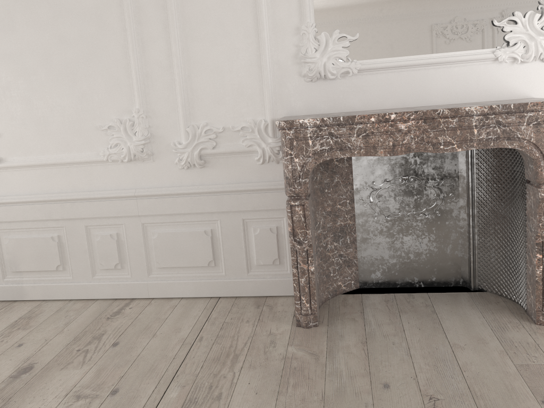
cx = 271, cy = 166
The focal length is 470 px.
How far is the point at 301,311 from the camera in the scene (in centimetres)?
281

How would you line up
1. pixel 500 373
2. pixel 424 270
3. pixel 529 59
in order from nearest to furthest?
1. pixel 500 373
2. pixel 529 59
3. pixel 424 270

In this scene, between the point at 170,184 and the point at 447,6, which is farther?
the point at 170,184

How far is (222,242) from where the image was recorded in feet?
10.7

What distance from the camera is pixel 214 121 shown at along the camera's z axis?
3.16 metres

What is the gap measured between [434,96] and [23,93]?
110 inches

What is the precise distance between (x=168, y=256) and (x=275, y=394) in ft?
4.69

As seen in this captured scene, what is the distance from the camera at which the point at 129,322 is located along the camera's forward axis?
121 inches

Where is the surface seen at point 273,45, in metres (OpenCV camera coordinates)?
(0.01, -0.78, 3.03)

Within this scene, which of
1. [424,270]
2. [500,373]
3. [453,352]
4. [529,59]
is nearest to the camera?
[500,373]

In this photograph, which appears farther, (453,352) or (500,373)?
(453,352)

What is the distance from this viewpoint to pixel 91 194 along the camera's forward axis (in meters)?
3.34

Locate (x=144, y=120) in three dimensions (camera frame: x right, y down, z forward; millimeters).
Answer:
(-870, -311, 3210)

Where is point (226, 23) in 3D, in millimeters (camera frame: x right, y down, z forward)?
(-294, -925, 3044)

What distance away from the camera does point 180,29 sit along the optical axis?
3.09 m

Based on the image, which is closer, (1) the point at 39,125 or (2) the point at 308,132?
(2) the point at 308,132

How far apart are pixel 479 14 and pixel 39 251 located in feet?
11.2

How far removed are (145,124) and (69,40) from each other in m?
0.77

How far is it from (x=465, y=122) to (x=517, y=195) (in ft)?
2.15

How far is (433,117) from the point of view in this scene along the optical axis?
98.6 inches

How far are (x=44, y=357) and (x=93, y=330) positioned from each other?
0.34 meters

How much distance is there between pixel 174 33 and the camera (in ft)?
10.1

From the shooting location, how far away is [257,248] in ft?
10.6
